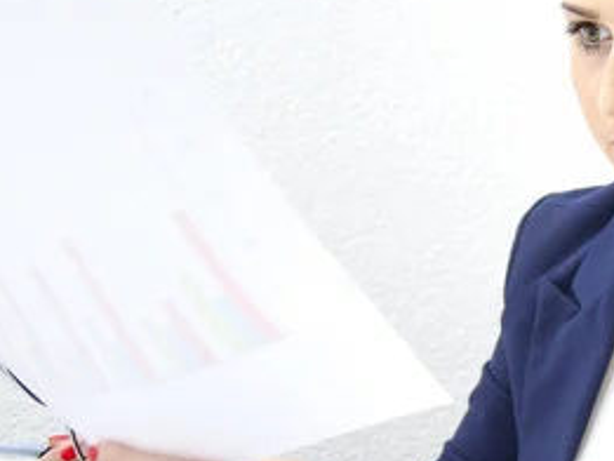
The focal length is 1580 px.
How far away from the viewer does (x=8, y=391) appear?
157cm

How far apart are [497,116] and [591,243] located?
40 cm

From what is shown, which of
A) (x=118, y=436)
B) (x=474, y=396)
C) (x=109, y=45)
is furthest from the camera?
(x=474, y=396)

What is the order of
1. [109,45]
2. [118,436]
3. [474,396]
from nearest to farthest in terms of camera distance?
1. [109,45]
2. [118,436]
3. [474,396]

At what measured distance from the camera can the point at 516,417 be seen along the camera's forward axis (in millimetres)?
1341

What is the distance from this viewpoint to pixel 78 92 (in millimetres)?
566

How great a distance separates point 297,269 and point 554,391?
710mm

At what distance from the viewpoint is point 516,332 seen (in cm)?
133

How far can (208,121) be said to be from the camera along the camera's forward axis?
0.55 m

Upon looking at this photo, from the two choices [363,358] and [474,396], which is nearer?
[363,358]

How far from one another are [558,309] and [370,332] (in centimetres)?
72

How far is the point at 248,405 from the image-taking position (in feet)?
2.05

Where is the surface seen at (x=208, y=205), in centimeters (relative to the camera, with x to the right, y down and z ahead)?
(-3, -1, 57)

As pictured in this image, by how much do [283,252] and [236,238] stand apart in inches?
0.7

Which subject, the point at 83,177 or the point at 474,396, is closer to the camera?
the point at 83,177

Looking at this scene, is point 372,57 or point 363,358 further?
point 372,57

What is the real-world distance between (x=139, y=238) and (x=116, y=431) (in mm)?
116

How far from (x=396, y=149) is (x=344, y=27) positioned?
139mm

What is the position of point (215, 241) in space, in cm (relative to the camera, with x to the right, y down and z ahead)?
(-3, 0, 58)

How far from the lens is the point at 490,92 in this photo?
5.56 ft

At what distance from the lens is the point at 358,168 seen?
1.65m

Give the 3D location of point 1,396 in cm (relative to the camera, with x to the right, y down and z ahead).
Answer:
(-30, 16, 157)

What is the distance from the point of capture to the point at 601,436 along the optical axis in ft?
3.96
